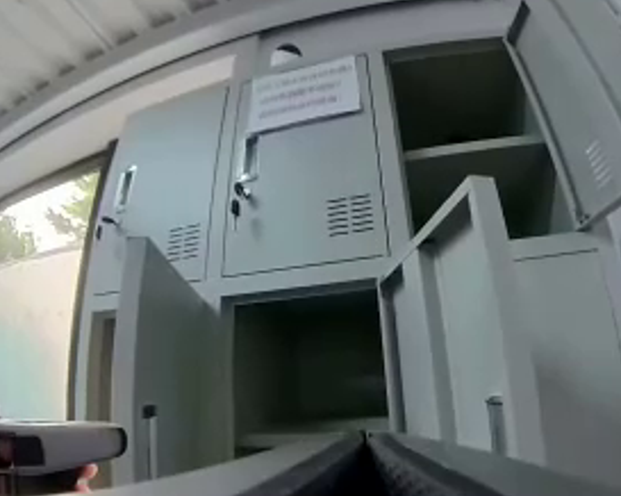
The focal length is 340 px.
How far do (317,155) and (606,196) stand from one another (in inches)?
17.03

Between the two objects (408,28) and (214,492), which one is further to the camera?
(408,28)

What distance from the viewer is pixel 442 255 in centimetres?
29.6

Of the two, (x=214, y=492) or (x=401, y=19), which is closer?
(x=214, y=492)

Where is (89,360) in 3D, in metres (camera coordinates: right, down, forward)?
(-0.412, 0.200, 0.576)

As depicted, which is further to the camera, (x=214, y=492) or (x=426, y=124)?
(x=426, y=124)

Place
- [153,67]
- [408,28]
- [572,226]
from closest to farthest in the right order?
1. [572,226]
2. [408,28]
3. [153,67]

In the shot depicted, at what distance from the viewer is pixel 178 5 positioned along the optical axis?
59.25 inches

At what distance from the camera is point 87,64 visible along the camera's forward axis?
1.720 meters

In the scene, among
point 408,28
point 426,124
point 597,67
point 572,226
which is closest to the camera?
point 597,67

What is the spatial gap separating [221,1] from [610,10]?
1719mm

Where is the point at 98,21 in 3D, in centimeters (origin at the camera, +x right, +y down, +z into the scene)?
(-113.4, -117.2, 152.3)

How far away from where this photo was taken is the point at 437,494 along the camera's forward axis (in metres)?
0.065

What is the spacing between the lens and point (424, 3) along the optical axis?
1.297 meters

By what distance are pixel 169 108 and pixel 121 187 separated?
0.208 meters

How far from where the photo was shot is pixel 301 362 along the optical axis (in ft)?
2.756

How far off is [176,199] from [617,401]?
76.1 cm

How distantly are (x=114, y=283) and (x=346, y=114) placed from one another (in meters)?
0.519

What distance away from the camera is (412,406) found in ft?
1.197

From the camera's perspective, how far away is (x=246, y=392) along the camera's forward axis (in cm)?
53.8

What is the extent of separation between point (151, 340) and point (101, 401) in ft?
1.372

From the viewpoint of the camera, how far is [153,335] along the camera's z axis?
0.309 meters

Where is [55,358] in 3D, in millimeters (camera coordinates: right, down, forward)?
(-1424, 583, 1670)
